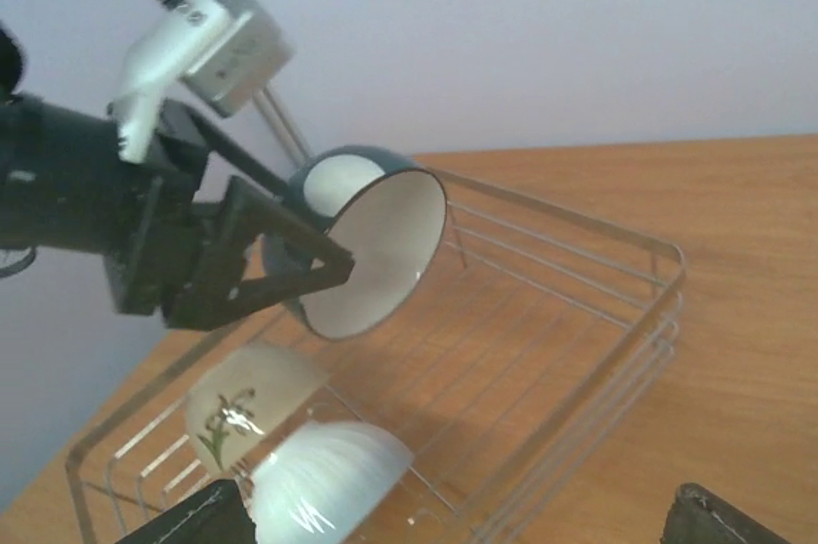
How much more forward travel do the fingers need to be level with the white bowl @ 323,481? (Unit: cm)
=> The white bowl @ 323,481: 17.7 cm.
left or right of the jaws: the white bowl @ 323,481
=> Pretty sure it's left.
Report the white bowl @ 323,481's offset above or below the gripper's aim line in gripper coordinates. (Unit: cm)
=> You'd move 15.6 cm down.
